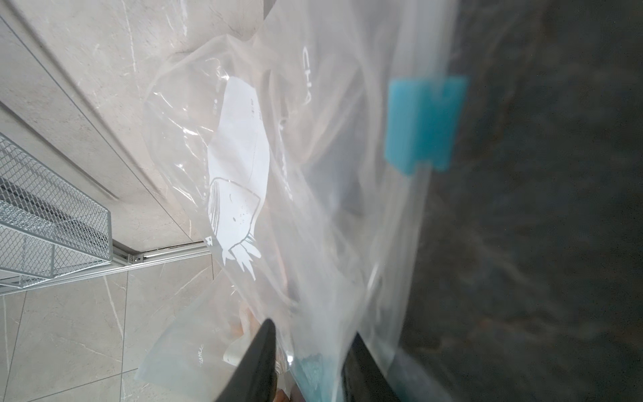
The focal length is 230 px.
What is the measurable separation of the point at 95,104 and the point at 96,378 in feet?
2.379

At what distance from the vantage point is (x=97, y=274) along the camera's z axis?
68.9cm

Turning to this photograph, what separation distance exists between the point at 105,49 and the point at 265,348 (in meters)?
0.308

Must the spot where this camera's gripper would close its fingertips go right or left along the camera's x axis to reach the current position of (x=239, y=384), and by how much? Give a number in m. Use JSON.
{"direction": "left", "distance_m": 0.019}

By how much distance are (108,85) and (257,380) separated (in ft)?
1.100

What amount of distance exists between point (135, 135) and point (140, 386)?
0.670 m

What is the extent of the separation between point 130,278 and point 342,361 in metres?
0.875

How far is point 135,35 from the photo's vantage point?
22.2cm

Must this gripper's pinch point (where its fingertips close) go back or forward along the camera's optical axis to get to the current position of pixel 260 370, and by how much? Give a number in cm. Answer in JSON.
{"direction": "back", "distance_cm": 3.1}

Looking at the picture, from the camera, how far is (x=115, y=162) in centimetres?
35.8

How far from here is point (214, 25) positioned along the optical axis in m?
0.230

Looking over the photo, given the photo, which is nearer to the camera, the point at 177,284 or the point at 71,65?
the point at 71,65

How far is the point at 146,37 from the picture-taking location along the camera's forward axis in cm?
22.5

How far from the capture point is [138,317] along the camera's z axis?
676 millimetres

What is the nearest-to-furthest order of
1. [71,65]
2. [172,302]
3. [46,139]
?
[71,65] < [46,139] < [172,302]

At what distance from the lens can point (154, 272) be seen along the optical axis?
72.8cm

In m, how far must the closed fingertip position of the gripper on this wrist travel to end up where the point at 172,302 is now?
0.785

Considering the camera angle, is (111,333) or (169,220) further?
(111,333)

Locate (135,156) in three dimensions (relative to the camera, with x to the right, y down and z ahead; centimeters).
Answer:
(-27.6, -6.7, 35.6)

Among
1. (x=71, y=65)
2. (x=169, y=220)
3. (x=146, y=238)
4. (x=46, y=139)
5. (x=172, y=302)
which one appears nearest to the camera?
(x=71, y=65)

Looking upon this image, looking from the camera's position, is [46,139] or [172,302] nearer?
[46,139]

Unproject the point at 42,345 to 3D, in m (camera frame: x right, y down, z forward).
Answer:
(-0.734, 0.369, 0.616)

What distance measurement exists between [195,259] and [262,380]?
2.652 feet

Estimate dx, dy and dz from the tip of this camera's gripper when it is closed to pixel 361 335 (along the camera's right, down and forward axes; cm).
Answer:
(1.8, -0.7, -1.6)

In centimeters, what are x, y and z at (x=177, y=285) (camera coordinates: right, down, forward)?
(-42.6, 25.3, 72.5)

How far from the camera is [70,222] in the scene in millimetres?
400

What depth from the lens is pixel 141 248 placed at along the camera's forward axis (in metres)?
0.679
